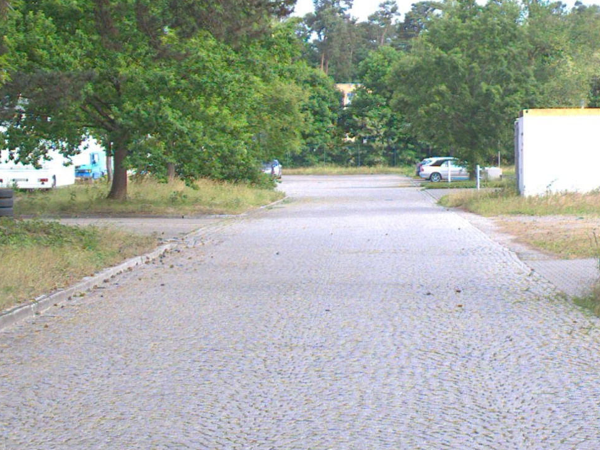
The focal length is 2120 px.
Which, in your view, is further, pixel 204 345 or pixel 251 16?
pixel 251 16

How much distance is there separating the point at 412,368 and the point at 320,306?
655cm

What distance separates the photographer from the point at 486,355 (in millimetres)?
17147

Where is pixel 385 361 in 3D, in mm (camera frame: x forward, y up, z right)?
(16529, -1051, 667)

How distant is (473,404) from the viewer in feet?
44.8

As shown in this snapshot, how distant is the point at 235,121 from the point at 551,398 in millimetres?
49167

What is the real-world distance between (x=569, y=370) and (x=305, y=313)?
5698 mm

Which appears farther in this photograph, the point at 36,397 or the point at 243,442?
the point at 36,397

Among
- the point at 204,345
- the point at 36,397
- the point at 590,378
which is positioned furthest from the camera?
the point at 204,345

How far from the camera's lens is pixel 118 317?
70.2 ft

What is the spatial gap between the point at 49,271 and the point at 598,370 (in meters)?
10.6

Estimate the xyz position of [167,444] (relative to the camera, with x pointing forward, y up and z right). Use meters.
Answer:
(11.64, -1.19, -0.72)

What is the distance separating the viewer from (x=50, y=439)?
39.3 feet

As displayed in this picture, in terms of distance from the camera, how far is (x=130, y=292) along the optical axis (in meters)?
26.0

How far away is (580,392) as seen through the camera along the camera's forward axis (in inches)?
565

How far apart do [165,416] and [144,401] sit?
0.85 m

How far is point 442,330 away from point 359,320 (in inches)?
52.7

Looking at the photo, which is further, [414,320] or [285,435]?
[414,320]

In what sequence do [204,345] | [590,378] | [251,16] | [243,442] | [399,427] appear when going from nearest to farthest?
1. [243,442]
2. [399,427]
3. [590,378]
4. [204,345]
5. [251,16]

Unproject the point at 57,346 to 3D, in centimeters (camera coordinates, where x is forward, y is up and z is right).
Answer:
(1852, -105, -210)

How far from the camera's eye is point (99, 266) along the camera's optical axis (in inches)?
1111

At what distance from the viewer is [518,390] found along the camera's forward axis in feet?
47.5

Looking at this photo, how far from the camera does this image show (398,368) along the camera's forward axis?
15.9m
